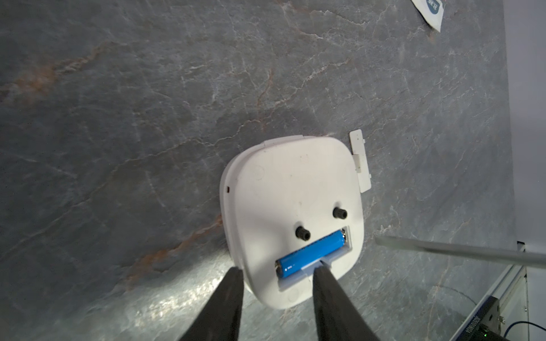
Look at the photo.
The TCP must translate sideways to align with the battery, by 1.6 cm right.
